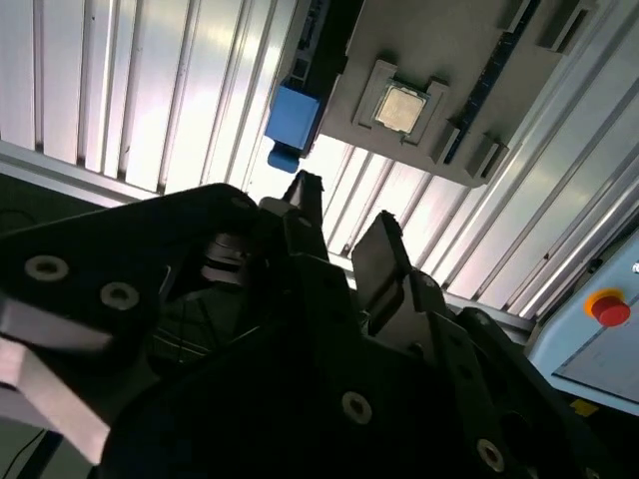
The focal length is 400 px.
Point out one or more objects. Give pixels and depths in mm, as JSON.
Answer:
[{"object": "tray", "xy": [439, 41], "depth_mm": 308}]

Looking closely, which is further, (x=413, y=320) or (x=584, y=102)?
(x=584, y=102)

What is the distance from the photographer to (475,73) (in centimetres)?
31.8

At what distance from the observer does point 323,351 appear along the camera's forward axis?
71mm

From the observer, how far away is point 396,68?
0.31m

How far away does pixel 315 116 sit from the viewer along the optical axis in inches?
7.61

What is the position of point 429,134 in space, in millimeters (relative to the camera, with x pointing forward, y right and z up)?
(342, 97, 90)

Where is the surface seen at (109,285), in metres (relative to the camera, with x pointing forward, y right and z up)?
(0.069, -0.036, -0.008)

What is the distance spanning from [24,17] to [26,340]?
38.0 centimetres

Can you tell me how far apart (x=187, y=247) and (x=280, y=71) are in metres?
0.28

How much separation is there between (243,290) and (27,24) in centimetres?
36.5

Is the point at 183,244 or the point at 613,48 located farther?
the point at 613,48

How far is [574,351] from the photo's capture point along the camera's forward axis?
16.86 inches

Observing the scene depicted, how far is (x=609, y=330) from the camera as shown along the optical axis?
41.5 cm

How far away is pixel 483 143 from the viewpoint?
0.34 meters

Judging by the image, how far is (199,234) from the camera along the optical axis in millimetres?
92

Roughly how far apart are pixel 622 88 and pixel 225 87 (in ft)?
1.10

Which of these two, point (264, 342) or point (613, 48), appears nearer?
point (264, 342)
